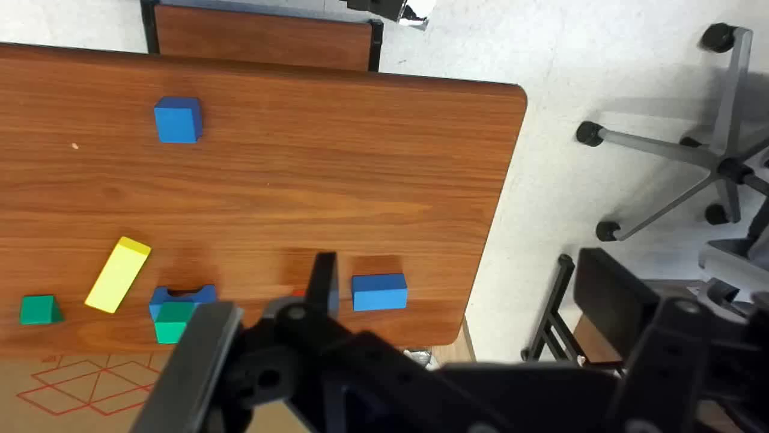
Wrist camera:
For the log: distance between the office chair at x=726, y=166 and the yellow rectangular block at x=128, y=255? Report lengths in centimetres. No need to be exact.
Roughly 130cm in a straight line.
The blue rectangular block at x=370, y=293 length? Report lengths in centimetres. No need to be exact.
6cm.
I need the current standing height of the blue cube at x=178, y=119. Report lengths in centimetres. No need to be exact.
Its top is 3cm up.
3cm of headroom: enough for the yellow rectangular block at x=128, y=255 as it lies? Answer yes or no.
yes
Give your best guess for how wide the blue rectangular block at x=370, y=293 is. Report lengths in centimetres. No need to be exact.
roughly 4cm
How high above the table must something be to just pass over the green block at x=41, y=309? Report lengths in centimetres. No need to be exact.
It reaches 2cm.
